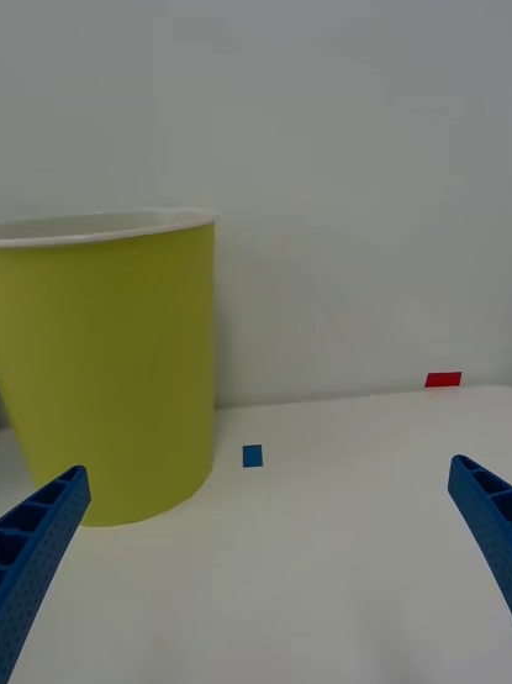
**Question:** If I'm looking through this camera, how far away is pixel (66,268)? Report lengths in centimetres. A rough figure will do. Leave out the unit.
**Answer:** 29

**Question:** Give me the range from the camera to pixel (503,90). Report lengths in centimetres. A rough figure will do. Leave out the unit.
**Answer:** 46

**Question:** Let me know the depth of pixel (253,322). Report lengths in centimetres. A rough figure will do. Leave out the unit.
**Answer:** 53

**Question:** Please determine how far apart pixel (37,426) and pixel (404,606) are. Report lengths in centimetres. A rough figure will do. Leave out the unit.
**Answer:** 28

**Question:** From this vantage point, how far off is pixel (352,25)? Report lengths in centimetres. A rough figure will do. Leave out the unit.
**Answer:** 43

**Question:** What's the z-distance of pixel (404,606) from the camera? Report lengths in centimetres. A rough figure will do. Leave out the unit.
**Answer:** 30

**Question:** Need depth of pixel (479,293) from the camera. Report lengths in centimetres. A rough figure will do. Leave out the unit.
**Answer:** 54

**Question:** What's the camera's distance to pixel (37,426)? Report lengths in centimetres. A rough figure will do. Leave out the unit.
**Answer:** 36

